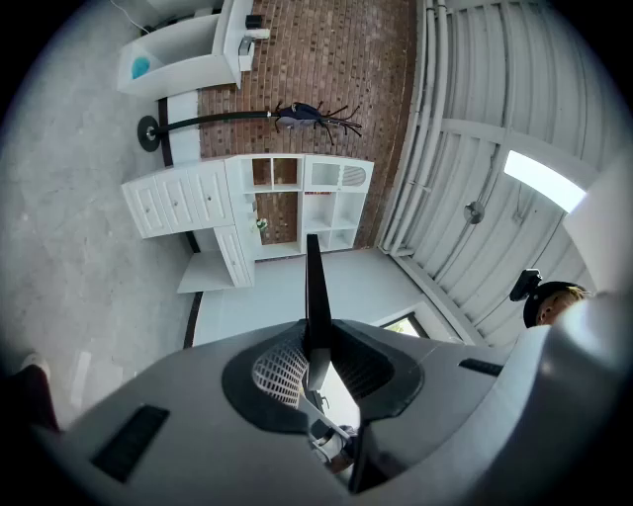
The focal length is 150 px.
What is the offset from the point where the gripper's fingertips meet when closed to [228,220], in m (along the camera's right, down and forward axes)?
(-0.594, -0.253, 0.778)

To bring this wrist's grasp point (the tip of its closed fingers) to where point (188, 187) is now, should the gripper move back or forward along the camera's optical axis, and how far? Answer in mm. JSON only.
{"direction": "forward", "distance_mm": 566}

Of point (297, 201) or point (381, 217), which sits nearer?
point (297, 201)

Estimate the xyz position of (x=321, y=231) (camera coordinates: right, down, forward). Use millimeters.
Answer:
(50, -246, 1872)

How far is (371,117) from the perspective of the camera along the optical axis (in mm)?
1265

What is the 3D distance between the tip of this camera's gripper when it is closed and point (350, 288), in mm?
1832

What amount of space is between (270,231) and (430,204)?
2.180m

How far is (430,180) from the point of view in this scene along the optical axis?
1.612 metres

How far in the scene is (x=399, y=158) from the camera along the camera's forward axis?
1666 mm

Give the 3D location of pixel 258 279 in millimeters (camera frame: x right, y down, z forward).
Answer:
(-763, 362, 1826)

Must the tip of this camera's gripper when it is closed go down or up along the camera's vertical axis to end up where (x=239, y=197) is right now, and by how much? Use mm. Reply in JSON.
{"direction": "up", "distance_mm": 468}

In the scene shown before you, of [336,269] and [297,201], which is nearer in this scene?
[297,201]

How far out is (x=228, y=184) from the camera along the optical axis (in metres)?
0.761

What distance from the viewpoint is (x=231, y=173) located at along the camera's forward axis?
80.2cm

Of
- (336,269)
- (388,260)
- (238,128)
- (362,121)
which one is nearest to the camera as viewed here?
(238,128)

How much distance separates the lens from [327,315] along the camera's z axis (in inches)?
4.10

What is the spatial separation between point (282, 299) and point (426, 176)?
7.180 feet

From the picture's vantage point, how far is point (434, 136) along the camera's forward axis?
1111mm

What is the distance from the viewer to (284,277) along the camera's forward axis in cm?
188.7

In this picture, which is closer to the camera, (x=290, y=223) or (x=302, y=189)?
(x=302, y=189)

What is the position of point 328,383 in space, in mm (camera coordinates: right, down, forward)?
(114, 1402, 1262)

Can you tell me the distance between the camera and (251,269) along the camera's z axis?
133.9 cm

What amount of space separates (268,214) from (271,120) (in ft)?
3.240

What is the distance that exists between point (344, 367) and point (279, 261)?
2101 mm

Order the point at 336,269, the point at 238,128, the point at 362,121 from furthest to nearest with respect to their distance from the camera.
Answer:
the point at 336,269 > the point at 362,121 > the point at 238,128

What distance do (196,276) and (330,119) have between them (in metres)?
1.973

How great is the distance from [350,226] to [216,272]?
1572 millimetres
